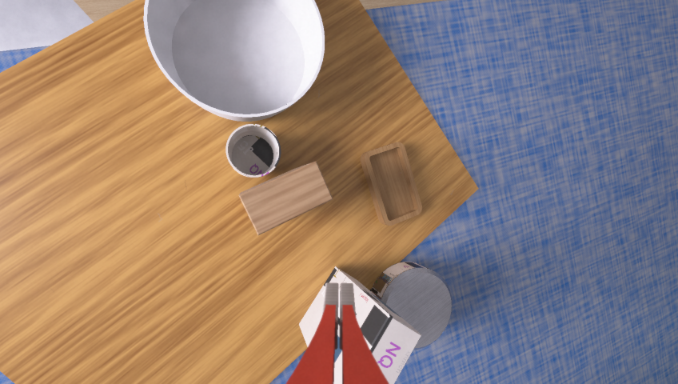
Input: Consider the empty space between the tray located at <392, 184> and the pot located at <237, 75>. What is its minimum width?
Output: 3 inches
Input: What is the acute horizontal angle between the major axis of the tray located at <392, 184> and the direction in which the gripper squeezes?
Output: 71°
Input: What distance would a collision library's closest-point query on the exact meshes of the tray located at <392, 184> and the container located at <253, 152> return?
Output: 4 inches
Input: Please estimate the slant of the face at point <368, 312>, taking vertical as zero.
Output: 0°
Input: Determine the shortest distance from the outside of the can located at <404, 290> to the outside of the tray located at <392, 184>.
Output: 2 inches
